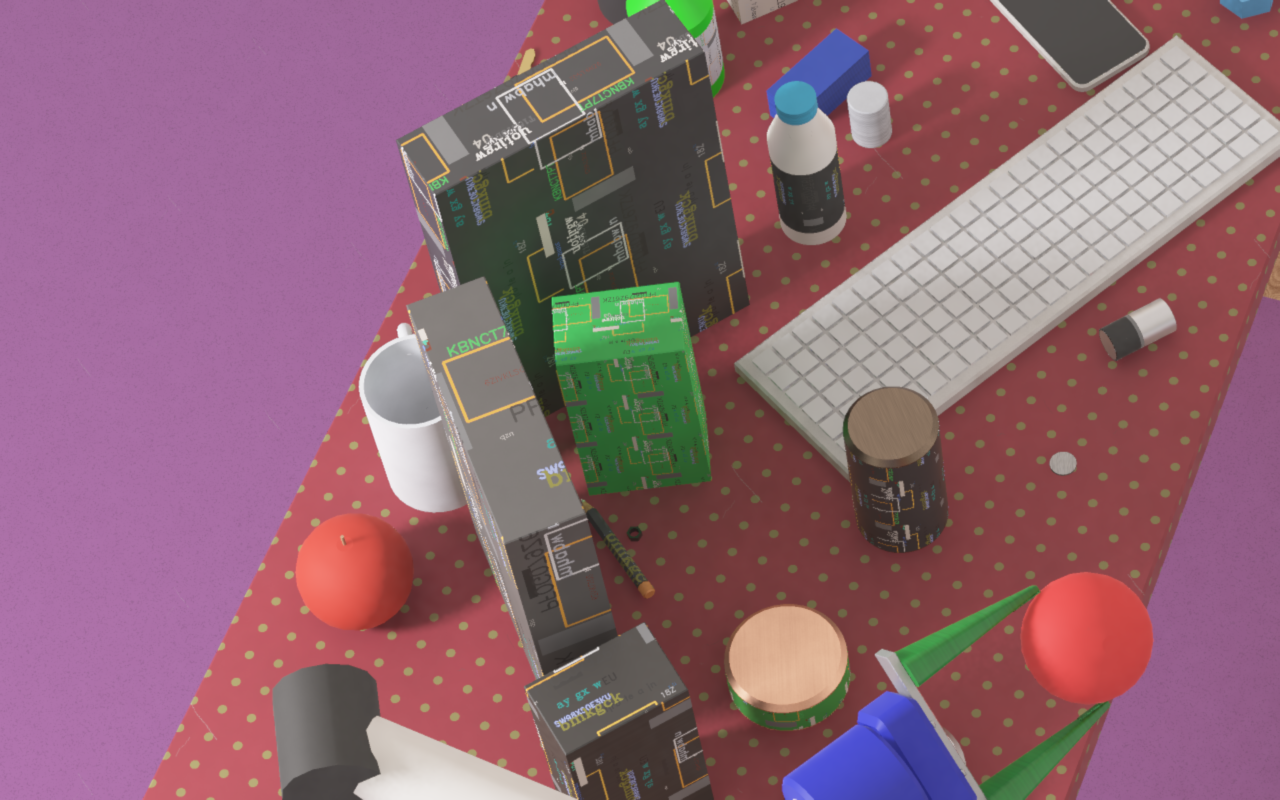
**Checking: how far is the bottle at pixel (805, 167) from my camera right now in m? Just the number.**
2.81

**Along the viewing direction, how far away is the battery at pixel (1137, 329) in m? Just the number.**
2.79

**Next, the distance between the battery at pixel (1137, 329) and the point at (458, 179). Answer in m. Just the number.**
0.53

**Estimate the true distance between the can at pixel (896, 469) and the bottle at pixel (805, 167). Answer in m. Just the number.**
0.28

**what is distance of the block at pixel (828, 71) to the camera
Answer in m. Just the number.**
2.94

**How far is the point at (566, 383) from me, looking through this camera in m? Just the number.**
2.67

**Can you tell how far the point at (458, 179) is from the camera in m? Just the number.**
2.58

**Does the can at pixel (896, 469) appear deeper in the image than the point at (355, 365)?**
No.

